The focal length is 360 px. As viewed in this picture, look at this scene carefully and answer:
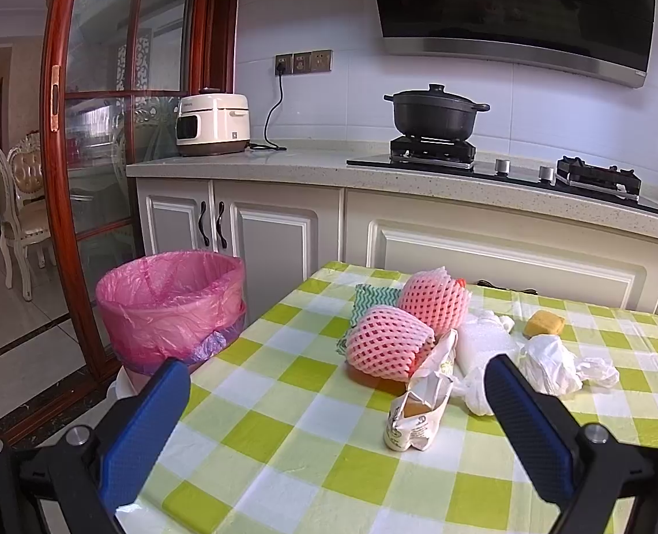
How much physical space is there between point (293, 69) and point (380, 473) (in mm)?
1411

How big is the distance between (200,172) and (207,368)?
2.061ft

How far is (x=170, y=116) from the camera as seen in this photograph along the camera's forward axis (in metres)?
1.332

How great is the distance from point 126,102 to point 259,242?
2.752 ft

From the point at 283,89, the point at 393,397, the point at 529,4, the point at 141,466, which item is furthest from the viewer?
the point at 283,89

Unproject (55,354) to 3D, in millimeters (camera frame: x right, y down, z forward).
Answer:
(-1304, 422, 1283)

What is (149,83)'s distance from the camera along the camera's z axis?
3.796 ft

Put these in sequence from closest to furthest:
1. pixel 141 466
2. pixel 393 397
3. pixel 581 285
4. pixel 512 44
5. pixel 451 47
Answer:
pixel 141 466 → pixel 393 397 → pixel 581 285 → pixel 512 44 → pixel 451 47

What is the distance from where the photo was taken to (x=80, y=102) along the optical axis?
903 mm

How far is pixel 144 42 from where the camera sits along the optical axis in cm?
106.2

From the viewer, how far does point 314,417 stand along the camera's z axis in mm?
356

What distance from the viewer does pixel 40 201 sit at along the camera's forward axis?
7.465 feet

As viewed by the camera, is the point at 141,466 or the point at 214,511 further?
the point at 214,511

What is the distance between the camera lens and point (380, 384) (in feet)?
1.333

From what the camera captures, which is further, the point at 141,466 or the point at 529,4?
the point at 529,4

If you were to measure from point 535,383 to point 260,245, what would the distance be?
721mm

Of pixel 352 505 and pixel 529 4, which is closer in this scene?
pixel 352 505

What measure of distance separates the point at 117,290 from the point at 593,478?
0.627 metres

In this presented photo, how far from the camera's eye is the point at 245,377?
415 millimetres

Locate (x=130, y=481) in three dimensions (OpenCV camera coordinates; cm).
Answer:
(-5.0, 5.4, 6.7)

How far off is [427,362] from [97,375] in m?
1.335

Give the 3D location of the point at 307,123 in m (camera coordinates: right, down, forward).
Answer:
(-0.089, -0.570, 1.336)

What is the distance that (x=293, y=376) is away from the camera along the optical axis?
16.58 inches
